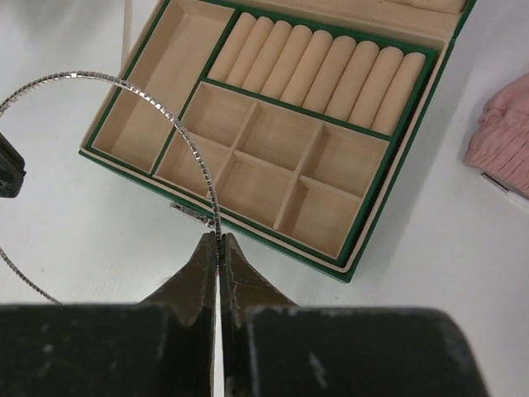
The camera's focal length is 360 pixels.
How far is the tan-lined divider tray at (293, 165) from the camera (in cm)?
25.7
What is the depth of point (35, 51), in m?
0.416
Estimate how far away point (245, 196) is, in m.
0.251
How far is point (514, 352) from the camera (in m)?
0.228
